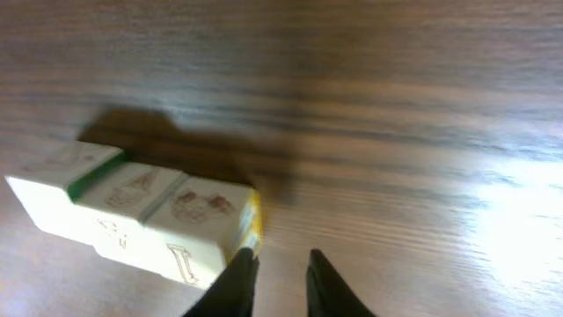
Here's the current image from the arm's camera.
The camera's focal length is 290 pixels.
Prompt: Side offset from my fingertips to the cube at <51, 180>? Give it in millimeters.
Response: Roughly 84 mm left for the cube at <51, 180>.

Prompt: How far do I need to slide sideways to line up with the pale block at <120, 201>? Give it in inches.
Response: Best guess: 2.3 in left.

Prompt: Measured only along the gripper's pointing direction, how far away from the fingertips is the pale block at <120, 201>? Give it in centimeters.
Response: 1.6 cm forward.

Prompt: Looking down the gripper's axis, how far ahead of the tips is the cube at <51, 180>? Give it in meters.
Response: 0.019 m along the approach axis.

